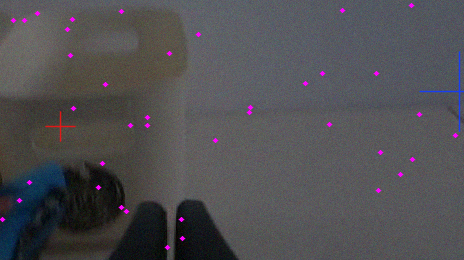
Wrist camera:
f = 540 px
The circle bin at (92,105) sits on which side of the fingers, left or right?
Left.
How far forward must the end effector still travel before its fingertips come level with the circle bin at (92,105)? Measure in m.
0.290 m.
